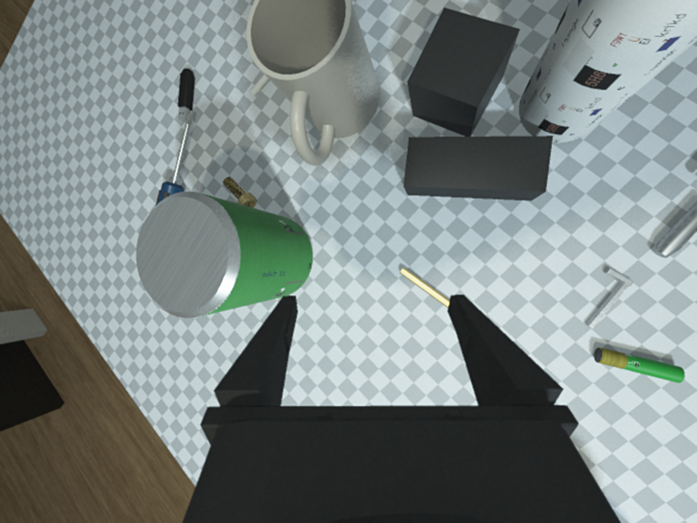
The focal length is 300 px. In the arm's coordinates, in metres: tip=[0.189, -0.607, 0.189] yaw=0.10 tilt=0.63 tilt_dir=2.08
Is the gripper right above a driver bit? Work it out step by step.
Driver bit: pixel (425, 287)
Where the gripper would land if lowered straight down: (402, 283)
Offset right in the image ≈ 0.018 m
Offset up in the image ≈ -0.002 m
Image right, in the arm's axes = (cos(yaw), sin(yaw)) = (cos(0.10), sin(0.10)) = (0.995, 0.100)
Image up, in the arm's axes = (-sin(yaw), cos(yaw)) = (-0.100, 0.995)
Move = offset right * image right + offset up * image up = 0.018 * (0.995, 0.100) + (-0.002) * (-0.100, 0.995) = (0.018, 0.000) m
New position = tip + move = (0.189, -0.607) + (0.018, 0.000) = (0.207, -0.607) m
Distance to move = sqrt(0.018^2 + 0.000^2) = 0.018 m
Lined up (within 0.02 m)? 0.018 < 0.02, so yes
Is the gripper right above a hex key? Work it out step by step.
Hex key: pixel (612, 297)
Where the gripper would land if lowered straight down: (402, 283)
Offset right in the image ≈ 0.139 m
Offset up in the image ≈ -0.007 m
Image right, in the arm's axes = (cos(yaw), sin(yaw)) = (cos(0.10), sin(0.10)) = (0.995, 0.100)
Image up, in the arm's axes = (-sin(yaw), cos(yaw)) = (-0.100, 0.995)
Move = offset right * image right + offset up * image up = 0.139 * (0.995, 0.100) + (-0.007) * (-0.100, 0.995) = (0.139, 0.007) m
New position = tip + move = (0.189, -0.607) + (0.139, 0.007) = (0.328, -0.600) m
Distance to move = sqrt(0.139^2 + 0.007^2) = 0.139 m
Lined up (within 0.02 m)? 0.139 >= 0.02, so no
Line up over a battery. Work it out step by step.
Battery: pixel (639, 365)
Where the gripper would land if lowered straight down: (402, 283)
Offset right in the image ≈ 0.151 m
Offset up in the image ≈ -0.049 m
Image right, in the arm's axes = (cos(yaw), sin(yaw)) = (cos(0.10), sin(0.10)) = (0.995, 0.100)
Image up, in the arm's axes = (-sin(yaw), cos(yaw)) = (-0.100, 0.995)
Move = offset right * image right + offset up * image up = 0.151 * (0.995, 0.100) + (-0.049) * (-0.100, 0.995) = (0.155, -0.034) m
New position = tip + move = (0.189, -0.607) + (0.155, -0.034) = (0.344, -0.641) m
Distance to move = sqrt(0.155^2 + (-0.034)^2) = 0.159 m
Lined up to begin with (within 0.02 m)? 0.159 >= 0.02, so no
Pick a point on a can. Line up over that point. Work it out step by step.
Can: pixel (219, 255)
Where the gripper would land if lowered straight down: (402, 283)
Offset right in the image ≈ -0.087 m
Offset up in the image ≈ 0.023 m
Image right, in the arm's axes = (cos(yaw), sin(yaw)) = (cos(0.10), sin(0.10)) = (0.995, 0.100)
Image up, in the arm's axes = (-sin(yaw), cos(yaw)) = (-0.100, 0.995)
Move = offset right * image right + offset up * image up = -0.087 * (0.995, 0.100) + 0.023 * (-0.100, 0.995) = (-0.089, 0.014) m
New position = tip + move = (0.189, -0.607) + (-0.089, 0.014) = (0.100, -0.593) m
Distance to move = sqrt((-0.089)^2 + 0.014^2) = 0.090 m
Lined up to begin with (within 0.02 m)? 0.090 >= 0.02, so no
